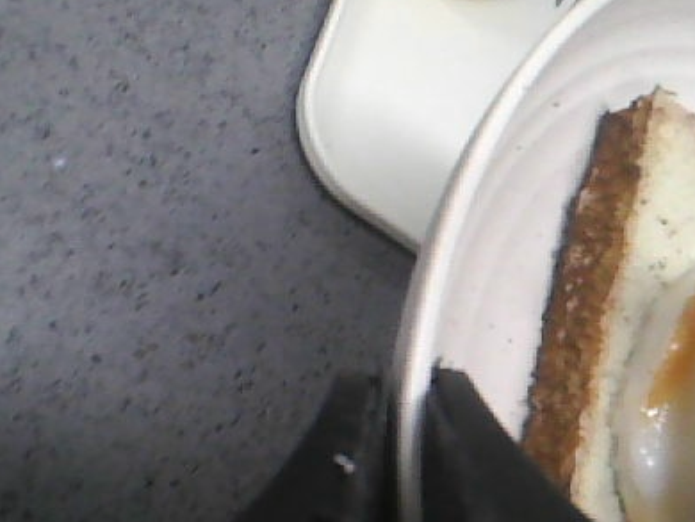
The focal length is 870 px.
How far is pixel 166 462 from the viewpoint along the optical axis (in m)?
0.24

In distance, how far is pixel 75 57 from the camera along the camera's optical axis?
260 millimetres

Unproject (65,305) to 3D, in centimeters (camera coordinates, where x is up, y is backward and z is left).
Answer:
(-1.1, -23.4, 7.3)

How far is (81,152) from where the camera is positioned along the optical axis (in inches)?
9.89

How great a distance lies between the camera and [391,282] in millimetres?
309

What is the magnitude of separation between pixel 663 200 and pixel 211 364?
14.1cm

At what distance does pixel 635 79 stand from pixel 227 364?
0.14m

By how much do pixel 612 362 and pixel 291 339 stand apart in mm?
136

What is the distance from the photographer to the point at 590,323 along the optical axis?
15.8 cm

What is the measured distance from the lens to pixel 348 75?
0.33 metres

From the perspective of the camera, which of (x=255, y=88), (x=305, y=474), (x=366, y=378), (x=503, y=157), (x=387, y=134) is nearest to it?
(x=305, y=474)

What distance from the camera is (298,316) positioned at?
279 millimetres

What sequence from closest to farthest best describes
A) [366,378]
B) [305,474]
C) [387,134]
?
[305,474], [366,378], [387,134]

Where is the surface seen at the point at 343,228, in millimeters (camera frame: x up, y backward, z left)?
(11, -303, 2)

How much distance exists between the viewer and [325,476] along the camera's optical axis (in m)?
0.09

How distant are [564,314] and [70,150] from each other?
0.15 metres

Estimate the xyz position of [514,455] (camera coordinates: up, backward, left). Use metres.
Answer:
(-0.022, -0.097, -0.019)

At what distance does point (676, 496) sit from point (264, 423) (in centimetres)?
13.9

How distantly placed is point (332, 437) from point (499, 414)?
62 millimetres

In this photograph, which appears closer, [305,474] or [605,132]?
[305,474]

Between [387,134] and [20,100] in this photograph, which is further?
[387,134]

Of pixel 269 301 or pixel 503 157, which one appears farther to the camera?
pixel 269 301

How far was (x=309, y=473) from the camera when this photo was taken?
94 millimetres
